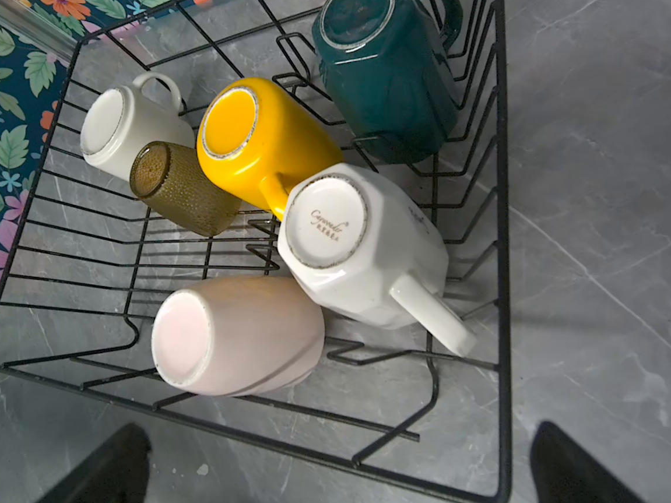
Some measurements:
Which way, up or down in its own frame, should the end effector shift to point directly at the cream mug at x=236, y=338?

Down

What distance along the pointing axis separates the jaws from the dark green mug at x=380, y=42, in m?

Around 0.17 metres

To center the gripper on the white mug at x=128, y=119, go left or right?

Left

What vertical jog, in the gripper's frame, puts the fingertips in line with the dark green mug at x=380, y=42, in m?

0.07 metres up

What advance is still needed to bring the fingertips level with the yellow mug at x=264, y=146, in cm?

Around 19 centimetres

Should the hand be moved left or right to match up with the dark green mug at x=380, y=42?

Right

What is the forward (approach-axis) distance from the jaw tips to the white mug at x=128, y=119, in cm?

Around 32 centimetres

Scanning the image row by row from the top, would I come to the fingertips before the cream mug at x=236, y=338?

No

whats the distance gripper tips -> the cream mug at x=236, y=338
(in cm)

Around 15 centimetres

